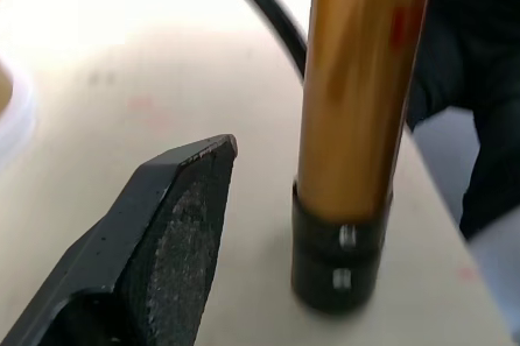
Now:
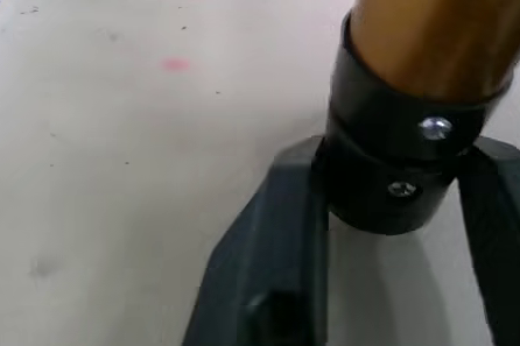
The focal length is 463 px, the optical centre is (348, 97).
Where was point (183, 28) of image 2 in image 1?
[159, 148]
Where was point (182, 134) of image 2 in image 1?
hidden
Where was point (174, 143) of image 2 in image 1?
hidden
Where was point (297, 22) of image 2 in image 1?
[239, 137]
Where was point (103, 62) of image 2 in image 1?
[106, 175]
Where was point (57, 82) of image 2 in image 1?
[77, 191]
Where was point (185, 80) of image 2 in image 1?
hidden
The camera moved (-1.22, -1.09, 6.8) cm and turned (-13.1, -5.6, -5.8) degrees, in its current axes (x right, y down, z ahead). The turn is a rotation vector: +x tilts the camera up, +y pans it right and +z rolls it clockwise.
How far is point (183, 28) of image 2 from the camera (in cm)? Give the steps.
In image 1: (159, 148)
Lens distortion: small
Corrected for the turn = (159, 148) rotated by (13.1, 5.6, 5.8) degrees = (210, 25)
Shift in x = 210 - 183 = 27 px
Pixels from centre = 210 - 348 = -138 px
Depth = (focal length * move right - pixels from centre * move ahead) / shift = (463 * (-1.22) - (-138) * 6.8) / 27 = (-564.86 - (-938.4)) / 27 = 373.54 / 27 = 13.8 cm
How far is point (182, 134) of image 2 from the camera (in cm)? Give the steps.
In image 1: hidden, so can't triangulate
Depth by eye ≈ 10.9 cm
